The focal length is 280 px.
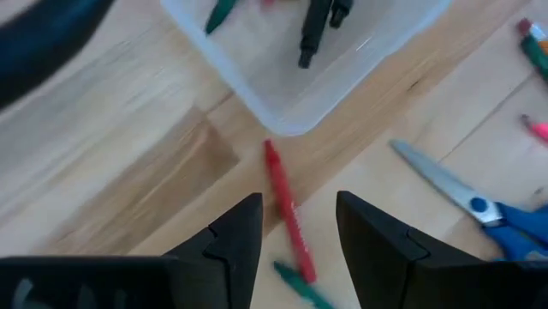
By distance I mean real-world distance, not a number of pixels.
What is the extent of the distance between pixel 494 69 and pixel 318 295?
203 mm

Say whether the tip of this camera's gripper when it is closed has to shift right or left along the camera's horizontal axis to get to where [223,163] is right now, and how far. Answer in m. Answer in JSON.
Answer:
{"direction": "left", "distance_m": 0.040}

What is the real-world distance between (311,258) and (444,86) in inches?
5.86

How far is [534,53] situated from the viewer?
20.6 centimetres

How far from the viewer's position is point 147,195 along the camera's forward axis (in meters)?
0.149

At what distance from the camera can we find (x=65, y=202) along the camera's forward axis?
14.0 cm

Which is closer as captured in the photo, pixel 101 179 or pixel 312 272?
pixel 101 179

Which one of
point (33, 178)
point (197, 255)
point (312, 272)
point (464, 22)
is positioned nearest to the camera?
point (197, 255)

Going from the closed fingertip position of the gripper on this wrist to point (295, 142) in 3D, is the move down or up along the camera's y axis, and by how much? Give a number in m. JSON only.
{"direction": "up", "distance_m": 0.028}

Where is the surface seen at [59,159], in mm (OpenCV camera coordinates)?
(-110, 1, 139)

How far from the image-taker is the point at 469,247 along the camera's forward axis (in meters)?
0.200

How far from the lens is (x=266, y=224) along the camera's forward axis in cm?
16.4

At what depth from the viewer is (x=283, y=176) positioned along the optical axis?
0.535ft

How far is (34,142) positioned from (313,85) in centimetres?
14.9

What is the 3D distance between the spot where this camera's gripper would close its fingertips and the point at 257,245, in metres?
0.026

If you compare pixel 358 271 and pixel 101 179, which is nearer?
pixel 358 271

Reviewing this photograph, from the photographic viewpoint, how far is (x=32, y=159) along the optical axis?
136 millimetres

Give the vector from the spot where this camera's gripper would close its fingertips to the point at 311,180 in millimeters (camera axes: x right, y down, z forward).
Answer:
(11, -5, 61)

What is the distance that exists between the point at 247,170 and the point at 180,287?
124 millimetres

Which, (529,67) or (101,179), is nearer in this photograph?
(101,179)

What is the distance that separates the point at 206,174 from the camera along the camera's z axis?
15.6 centimetres

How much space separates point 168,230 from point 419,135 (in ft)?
0.559

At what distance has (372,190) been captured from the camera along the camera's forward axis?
0.592 ft

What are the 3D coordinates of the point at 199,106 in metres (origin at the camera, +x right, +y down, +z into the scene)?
(-0.042, -0.028, 0.154)

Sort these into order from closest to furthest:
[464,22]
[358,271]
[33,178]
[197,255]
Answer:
[197,255]
[358,271]
[33,178]
[464,22]

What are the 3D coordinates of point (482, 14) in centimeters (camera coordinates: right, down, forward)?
(14.9, -10.3, 19.8)

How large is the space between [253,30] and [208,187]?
0.092m
